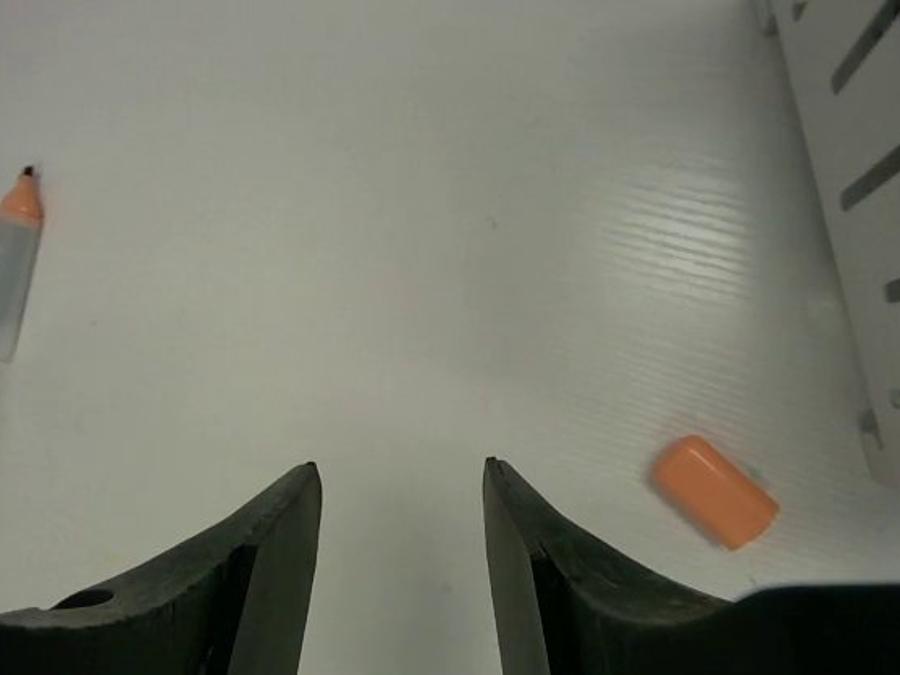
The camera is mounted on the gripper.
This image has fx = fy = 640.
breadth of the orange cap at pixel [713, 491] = 1 inch
